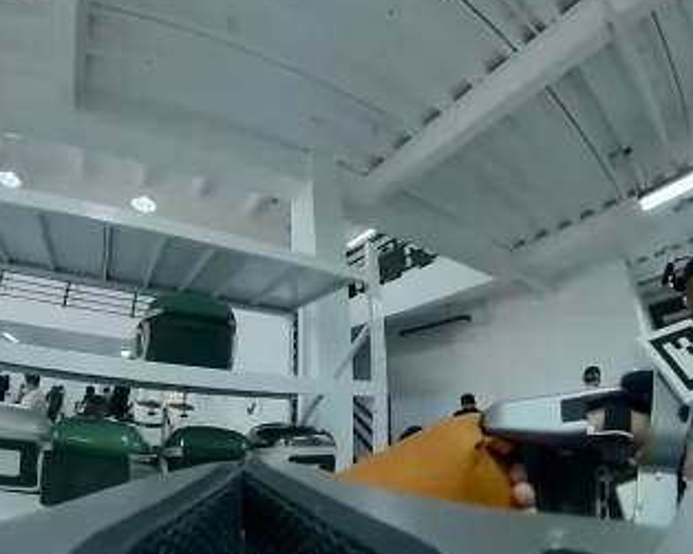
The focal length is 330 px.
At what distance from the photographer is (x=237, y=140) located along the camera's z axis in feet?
5.741

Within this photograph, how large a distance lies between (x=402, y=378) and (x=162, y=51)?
16.774 ft

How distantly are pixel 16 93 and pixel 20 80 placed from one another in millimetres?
102

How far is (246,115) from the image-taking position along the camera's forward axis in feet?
5.603

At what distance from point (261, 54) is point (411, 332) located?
456.3 centimetres

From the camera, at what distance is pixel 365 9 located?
1269 millimetres

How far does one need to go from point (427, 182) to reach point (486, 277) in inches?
64.45

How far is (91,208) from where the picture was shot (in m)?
0.716

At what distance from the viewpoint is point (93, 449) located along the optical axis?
2.039 feet

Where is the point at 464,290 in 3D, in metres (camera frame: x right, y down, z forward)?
(1.322, 0.141, 3.867)

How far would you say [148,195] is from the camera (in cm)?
435.7

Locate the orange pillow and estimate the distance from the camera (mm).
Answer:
(438, 462), 219 mm

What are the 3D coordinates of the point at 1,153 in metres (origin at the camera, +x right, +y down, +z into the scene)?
(-4.861, -1.993, 3.003)

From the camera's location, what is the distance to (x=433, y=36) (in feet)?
4.665

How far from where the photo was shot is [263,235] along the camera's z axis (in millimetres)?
4680

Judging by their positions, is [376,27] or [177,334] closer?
[177,334]

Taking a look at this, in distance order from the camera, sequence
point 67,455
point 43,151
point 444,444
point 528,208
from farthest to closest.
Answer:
1. point 43,151
2. point 528,208
3. point 67,455
4. point 444,444

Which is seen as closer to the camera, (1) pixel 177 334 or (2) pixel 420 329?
(1) pixel 177 334
